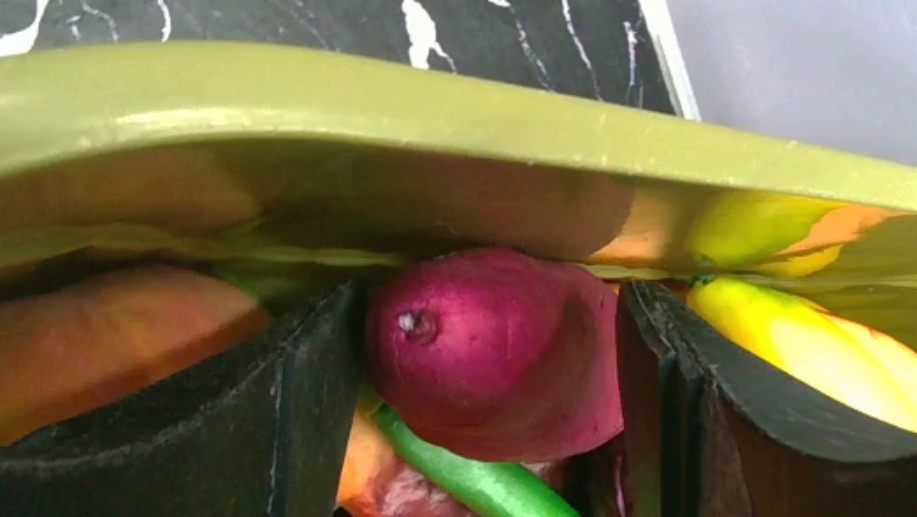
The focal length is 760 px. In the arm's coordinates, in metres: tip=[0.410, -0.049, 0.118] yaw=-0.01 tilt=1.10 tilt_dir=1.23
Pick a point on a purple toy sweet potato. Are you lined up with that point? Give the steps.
Purple toy sweet potato: pixel (496, 306)
Spot straight below the gripper: (489, 296)
Gap right in the picture ~ -0.007 m
Gap up in the picture ~ -0.002 m
Picture right, in the arm's axes = (cos(yaw), sin(yaw)) = (cos(-0.01), sin(-0.01)) = (1.000, -0.010)
Picture up, in the arm's axes = (-sin(yaw), cos(yaw)) = (0.010, 1.000)
Move = gap right * picture right + gap up * picture up = -0.007 * (1.000, -0.010) + (-0.002) * (0.010, 1.000) = (-0.007, -0.002) m
Goal = tip + move = (0.410, -0.049) + (-0.007, -0.002) = (0.403, -0.051) m
Distance to move = sqrt((-0.007)**2 + (-0.002)**2) = 0.007 m
Lined up (within 0.02 m)? 0.007 < 0.02, so yes
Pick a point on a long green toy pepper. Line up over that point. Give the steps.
Long green toy pepper: pixel (487, 493)
Spot straight below the gripper: (489, 296)
Gap right in the picture ~ 0.025 m
Gap up in the picture ~ -0.049 m
Picture right, in the arm's axes = (cos(yaw), sin(yaw)) = (cos(-0.01), sin(-0.01)) = (1.000, -0.010)
Picture up, in the arm's axes = (-sin(yaw), cos(yaw)) = (0.010, 1.000)
Move = gap right * picture right + gap up * picture up = 0.025 * (1.000, -0.010) + (-0.049) * (0.010, 1.000) = (0.025, -0.049) m
Goal = tip + move = (0.410, -0.049) + (0.025, -0.049) = (0.435, -0.098) m
Distance to move = sqrt(0.025**2 + (-0.049)**2) = 0.055 m
Already lined up (within 0.02 m)? 0.055 >= 0.02, so no
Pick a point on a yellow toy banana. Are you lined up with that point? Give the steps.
Yellow toy banana: pixel (823, 349)
Spot straight below the gripper: (489, 296)
Gap right in the picture ~ 0.115 m
Gap up in the picture ~ -0.015 m
Picture right, in the arm's axes = (cos(yaw), sin(yaw)) = (cos(-0.01), sin(-0.01)) = (1.000, -0.010)
Picture up, in the arm's axes = (-sin(yaw), cos(yaw)) = (0.010, 1.000)
Move = gap right * picture right + gap up * picture up = 0.115 * (1.000, -0.010) + (-0.015) * (0.010, 1.000) = (0.115, -0.016) m
Goal = tip + move = (0.410, -0.049) + (0.115, -0.016) = (0.525, -0.065) m
Distance to move = sqrt(0.115**2 + (-0.016)**2) = 0.116 m
Lined up (within 0.02 m)? 0.116 >= 0.02, so no
